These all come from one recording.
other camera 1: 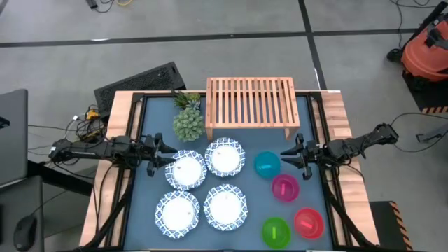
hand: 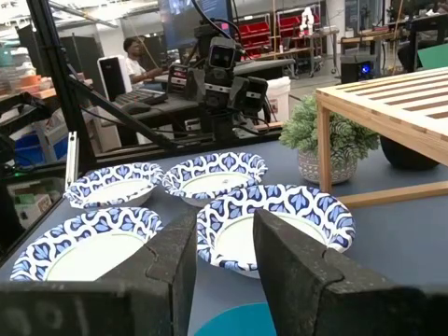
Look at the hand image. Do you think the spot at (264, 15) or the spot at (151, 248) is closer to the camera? spot at (151, 248)
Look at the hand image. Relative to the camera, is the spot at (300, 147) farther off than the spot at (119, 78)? No
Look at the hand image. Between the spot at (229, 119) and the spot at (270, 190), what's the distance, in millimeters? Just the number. 350
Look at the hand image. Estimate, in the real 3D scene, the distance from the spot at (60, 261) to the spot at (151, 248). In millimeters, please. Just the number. 386
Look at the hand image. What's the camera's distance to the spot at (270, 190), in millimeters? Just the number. 446
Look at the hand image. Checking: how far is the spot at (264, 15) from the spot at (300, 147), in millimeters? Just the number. 3755
